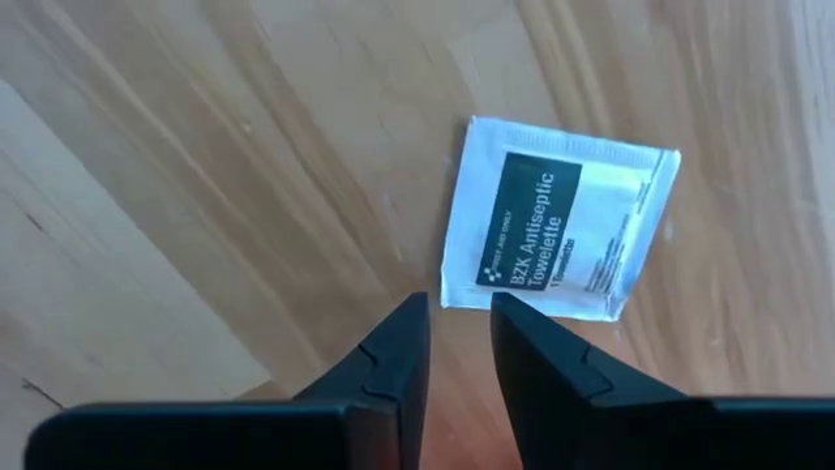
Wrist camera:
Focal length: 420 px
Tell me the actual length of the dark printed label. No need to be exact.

About 4 cm, I think.

